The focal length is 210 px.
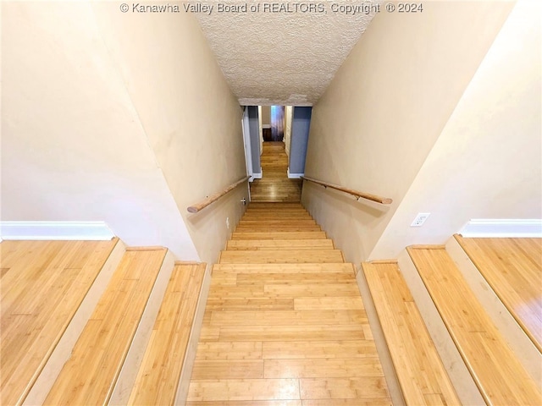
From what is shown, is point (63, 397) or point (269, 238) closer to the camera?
point (63, 397)

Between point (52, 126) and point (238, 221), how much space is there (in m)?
2.73

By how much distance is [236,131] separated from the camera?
3305mm

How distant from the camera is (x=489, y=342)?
1.11 m

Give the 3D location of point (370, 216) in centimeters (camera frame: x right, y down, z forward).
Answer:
(74, 10, 157)

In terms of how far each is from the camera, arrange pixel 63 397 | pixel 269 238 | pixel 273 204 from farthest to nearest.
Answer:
pixel 273 204 → pixel 269 238 → pixel 63 397

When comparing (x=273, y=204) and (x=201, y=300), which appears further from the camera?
(x=273, y=204)

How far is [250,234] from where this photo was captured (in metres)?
2.73

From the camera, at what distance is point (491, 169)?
1.07m

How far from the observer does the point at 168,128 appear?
1036 millimetres

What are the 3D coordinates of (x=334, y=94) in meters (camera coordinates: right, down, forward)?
(0.71, -1.23, 2.40)

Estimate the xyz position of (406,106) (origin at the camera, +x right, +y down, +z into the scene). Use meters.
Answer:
(0.71, -0.50, 1.11)

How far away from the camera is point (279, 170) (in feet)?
20.9

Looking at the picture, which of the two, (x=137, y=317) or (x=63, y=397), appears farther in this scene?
(x=137, y=317)

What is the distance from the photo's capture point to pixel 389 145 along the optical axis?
127 centimetres

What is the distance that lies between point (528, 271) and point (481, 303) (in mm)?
375

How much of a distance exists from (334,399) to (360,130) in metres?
1.80

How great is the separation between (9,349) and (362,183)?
2152mm

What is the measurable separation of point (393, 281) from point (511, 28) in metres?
1.42

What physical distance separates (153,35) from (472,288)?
7.21ft

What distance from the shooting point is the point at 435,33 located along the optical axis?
904mm

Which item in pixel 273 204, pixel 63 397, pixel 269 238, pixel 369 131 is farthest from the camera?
pixel 273 204

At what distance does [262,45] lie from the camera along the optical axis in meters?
1.69
